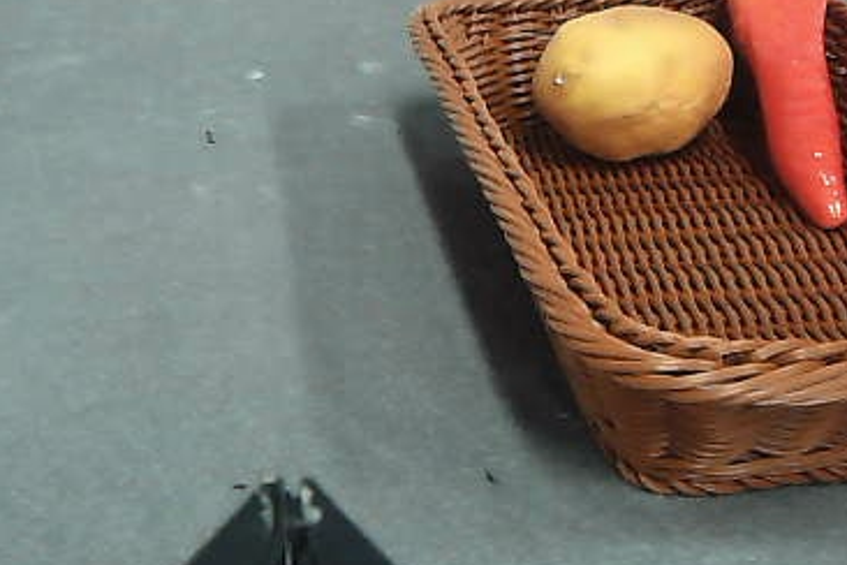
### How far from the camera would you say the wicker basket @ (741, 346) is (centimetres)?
24.4 cm.

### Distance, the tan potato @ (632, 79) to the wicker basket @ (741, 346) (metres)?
0.191 m.

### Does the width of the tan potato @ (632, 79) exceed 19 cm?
No.

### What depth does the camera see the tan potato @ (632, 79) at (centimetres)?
40.6 cm.

